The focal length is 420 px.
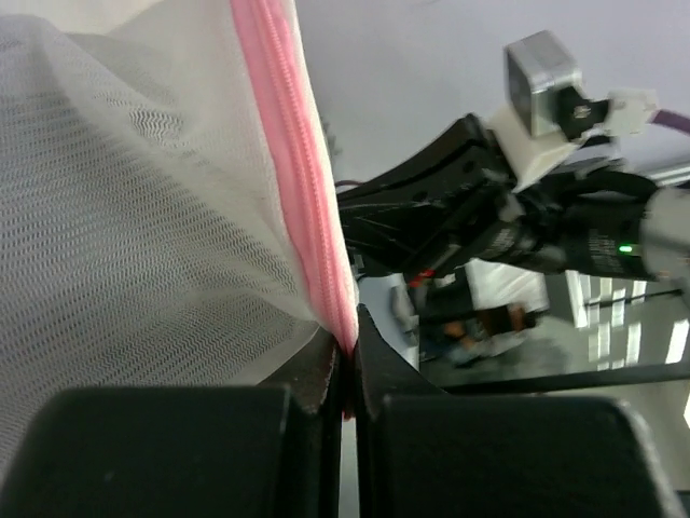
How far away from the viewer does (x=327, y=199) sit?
0.103 metres

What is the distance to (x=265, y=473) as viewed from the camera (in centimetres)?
3.3

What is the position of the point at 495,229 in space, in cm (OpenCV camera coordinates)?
(8.5, -1.9, 24.8)

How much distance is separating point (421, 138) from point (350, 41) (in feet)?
0.669

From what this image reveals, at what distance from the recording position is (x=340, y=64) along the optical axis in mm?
680

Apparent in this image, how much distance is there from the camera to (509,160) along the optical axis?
0.814ft

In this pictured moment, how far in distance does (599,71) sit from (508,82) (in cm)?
50.4

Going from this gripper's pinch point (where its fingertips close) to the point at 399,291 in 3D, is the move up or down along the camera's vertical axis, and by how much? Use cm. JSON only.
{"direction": "down", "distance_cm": 4.7}

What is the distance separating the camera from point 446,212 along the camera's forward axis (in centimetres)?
25.6

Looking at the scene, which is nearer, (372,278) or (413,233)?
(413,233)

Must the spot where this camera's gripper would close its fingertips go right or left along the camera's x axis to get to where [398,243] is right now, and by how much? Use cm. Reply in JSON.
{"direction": "right", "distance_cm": 3.3}

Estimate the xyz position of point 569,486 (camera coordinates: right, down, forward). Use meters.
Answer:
(0.016, 0.016, 0.030)

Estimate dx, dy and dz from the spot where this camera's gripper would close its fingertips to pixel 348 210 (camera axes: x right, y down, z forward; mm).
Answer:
(0, -50, 116)

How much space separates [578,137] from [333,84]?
1.835 ft

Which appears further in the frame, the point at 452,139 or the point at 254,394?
the point at 452,139

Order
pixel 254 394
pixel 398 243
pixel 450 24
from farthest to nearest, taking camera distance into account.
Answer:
pixel 450 24
pixel 398 243
pixel 254 394

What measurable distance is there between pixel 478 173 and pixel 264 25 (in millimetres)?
159

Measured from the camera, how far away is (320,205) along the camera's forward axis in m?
0.102

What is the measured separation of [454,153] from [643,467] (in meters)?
0.240

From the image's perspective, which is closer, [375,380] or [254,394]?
[254,394]

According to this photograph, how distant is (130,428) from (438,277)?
0.264 m

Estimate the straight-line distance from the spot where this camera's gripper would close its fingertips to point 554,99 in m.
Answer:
0.157

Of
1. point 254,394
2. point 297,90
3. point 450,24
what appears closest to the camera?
point 254,394

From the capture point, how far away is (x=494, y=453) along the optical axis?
0.032 meters

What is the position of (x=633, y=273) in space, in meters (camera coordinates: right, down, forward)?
(0.168, 0.007, 0.249)

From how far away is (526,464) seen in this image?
3.1 cm

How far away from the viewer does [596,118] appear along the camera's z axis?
21.5 cm
